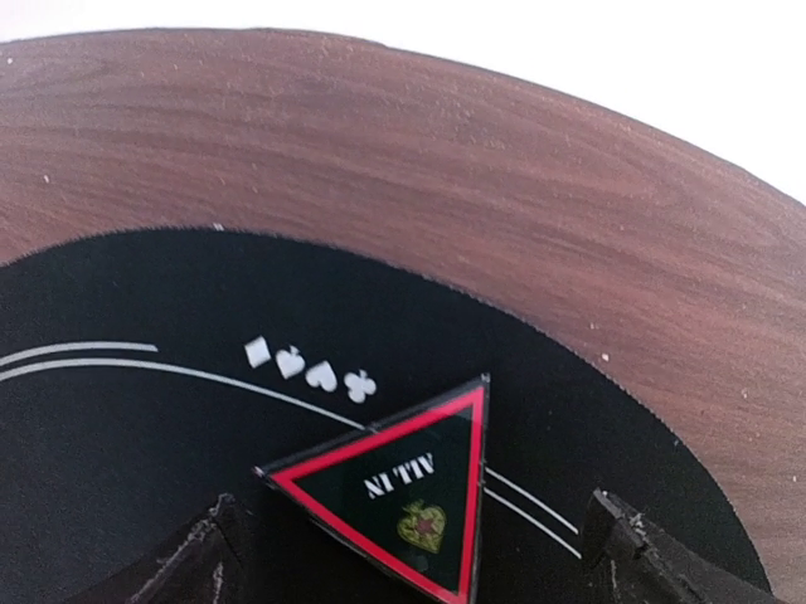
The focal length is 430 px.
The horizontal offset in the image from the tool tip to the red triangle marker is 6 millimetres left.
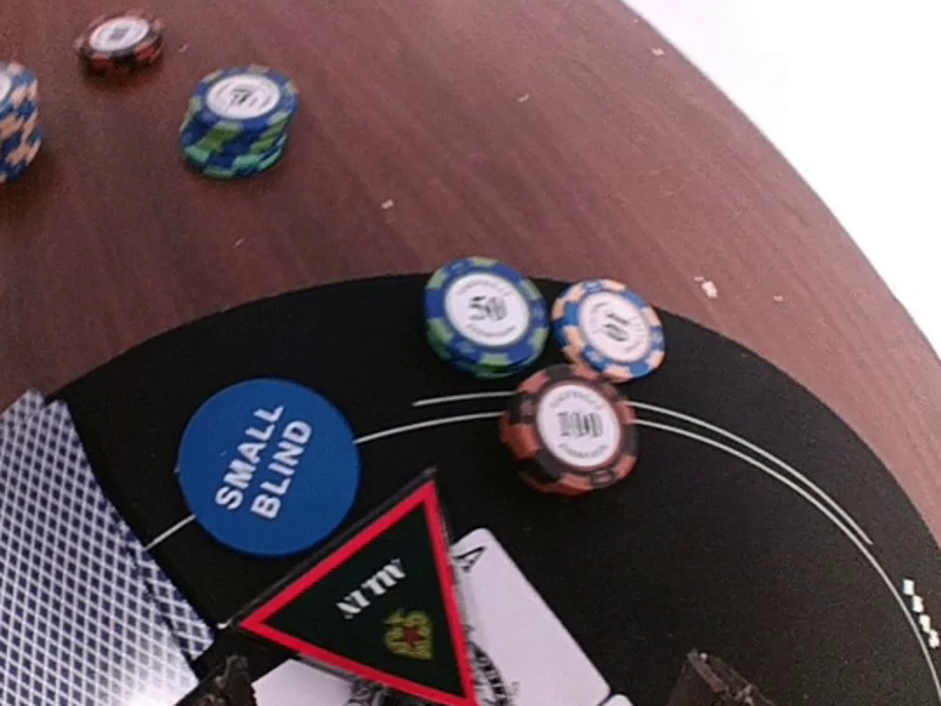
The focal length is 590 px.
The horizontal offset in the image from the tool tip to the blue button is 52 millimetres left.
